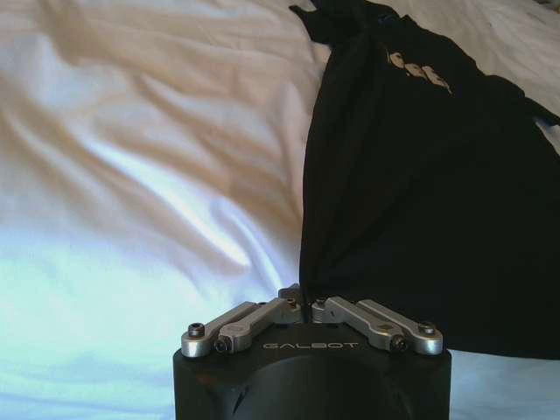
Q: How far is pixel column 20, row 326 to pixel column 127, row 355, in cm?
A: 6.4 cm
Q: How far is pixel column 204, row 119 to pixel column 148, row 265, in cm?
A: 13.5 cm
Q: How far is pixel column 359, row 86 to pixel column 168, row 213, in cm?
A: 26.6 cm
